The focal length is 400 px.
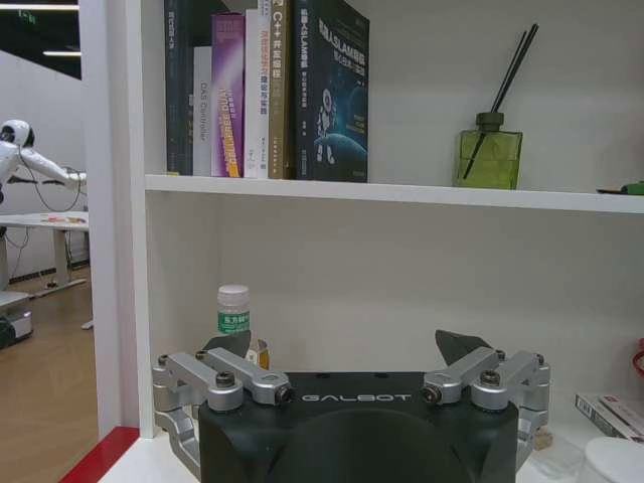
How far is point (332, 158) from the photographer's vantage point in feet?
1.709

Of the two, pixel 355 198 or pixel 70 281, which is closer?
pixel 355 198

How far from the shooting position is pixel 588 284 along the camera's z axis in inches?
24.94

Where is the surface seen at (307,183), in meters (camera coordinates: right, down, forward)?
(-0.019, -0.070, 0.431)

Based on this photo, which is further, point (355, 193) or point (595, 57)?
point (595, 57)

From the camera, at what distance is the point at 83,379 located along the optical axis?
2.059 meters

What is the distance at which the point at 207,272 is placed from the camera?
2.106 ft

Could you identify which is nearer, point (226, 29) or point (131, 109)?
point (131, 109)

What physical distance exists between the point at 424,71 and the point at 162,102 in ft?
1.267

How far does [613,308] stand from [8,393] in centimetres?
245.0

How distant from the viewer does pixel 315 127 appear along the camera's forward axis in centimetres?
47.4

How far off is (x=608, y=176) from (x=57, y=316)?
11.290ft

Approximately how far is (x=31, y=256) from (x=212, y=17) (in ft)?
13.754

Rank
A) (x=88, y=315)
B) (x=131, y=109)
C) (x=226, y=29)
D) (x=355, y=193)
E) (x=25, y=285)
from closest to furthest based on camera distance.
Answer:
(x=355, y=193), (x=131, y=109), (x=226, y=29), (x=88, y=315), (x=25, y=285)

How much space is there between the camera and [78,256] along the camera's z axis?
447.7 centimetres

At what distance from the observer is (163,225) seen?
1.620 ft

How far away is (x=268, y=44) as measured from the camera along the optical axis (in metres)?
0.453

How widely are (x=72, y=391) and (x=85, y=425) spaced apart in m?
0.327

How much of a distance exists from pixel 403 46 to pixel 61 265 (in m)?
3.917

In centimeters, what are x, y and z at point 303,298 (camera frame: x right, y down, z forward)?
(-3.7, 8.8, 69.0)

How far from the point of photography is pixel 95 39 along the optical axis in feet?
2.182

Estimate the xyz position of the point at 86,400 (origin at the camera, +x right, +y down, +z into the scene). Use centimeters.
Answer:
(-113.4, 72.8, 186.2)

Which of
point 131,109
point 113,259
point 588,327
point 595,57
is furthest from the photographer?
point 113,259
